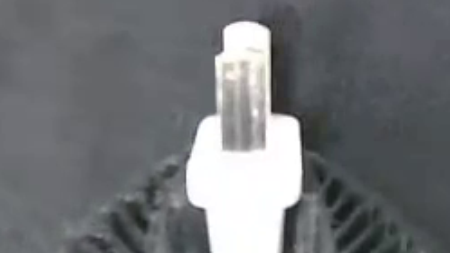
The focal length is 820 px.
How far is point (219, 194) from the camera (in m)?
0.108
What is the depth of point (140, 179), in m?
0.124
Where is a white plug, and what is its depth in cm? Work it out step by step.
Pixel: (246, 163)
Endpoints: (197, 206), (290, 206)
Size in the image = 290 - 197 = 93 px
Physical size ≈ 1.2 cm
Distance = focal length * physical size / size in the image = 820 * 1.2 / 93 = 10.6 cm
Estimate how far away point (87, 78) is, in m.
0.123
